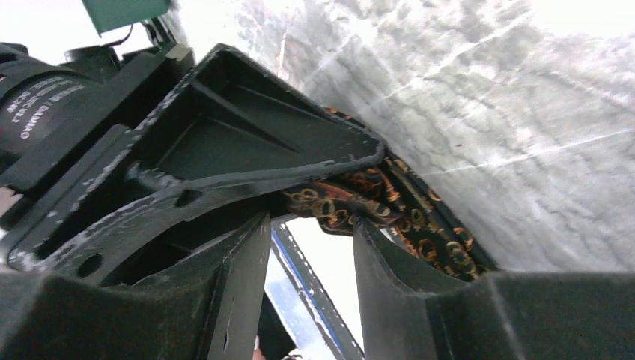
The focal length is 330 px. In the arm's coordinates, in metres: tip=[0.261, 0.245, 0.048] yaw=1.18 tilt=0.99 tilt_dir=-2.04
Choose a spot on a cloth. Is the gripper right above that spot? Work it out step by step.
Cloth: at (382, 193)
Where the gripper would land: (376, 185)
Error right in the image ≈ 0.014 m
Error up in the image ≈ 0.014 m (as if seen from straight overhead; perspective puts the point's pixel below the landing spot)
Image right, in the arm's axes = (cos(yaw), sin(yaw)) = (cos(1.18), sin(1.18)) = (0.381, 0.925)
Image up, in the arm's axes = (-sin(yaw), cos(yaw)) = (-0.925, 0.381)
Move = error right × image right + error up × image up = 0.014 × (0.381, 0.925) + 0.014 × (-0.925, 0.381) = (-0.008, 0.018) m
Goal = tip + move = (0.261, 0.245) + (-0.008, 0.018) = (0.253, 0.263) m
Distance to move = √((-0.008)² + 0.018²) = 0.01970 m
Lined up (within 0.02 m)? 0.01970 < 0.02, so yes
